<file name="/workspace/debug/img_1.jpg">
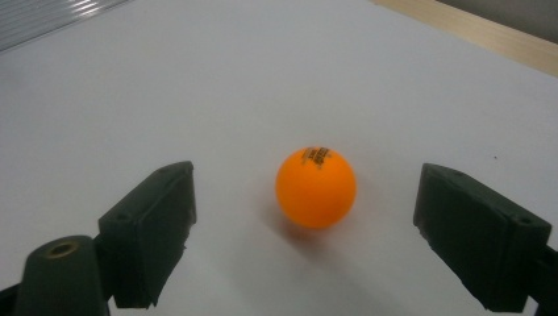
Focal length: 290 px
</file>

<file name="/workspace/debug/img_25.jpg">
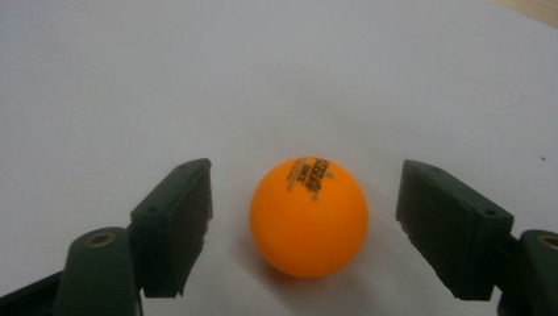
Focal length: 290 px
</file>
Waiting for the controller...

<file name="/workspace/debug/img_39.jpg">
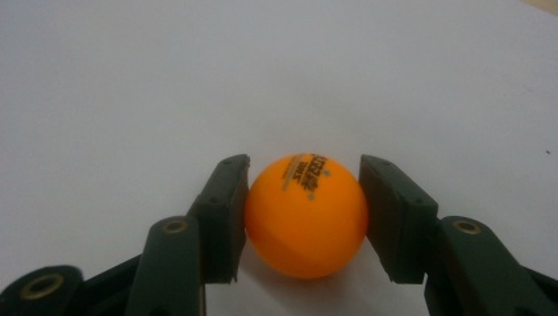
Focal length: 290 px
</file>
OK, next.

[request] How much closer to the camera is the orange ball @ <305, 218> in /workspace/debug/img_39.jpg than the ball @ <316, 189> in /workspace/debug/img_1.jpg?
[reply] 2.4 inches
